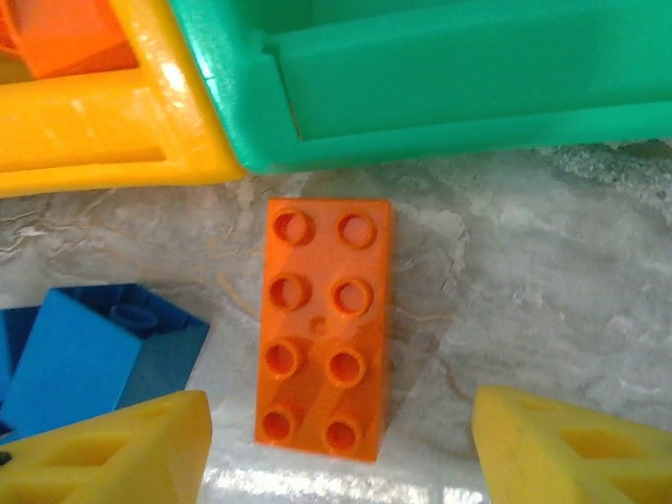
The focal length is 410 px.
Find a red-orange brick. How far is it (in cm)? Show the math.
Position in the image: (326, 331)
Edges: (319, 452), (331, 199)
Apparent size = sqrt((331 - 319)**2 + (452 - 199)**2) = 253 px
Physical size ~ 6.2 cm
Depth = focal length * physical size / apparent size = 410 * 6.2 / 253 = 10.0 cm
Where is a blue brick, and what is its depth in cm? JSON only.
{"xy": [95, 357], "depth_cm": 10.1}
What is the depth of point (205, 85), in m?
0.078
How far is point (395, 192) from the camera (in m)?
0.117
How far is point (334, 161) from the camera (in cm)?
8.8
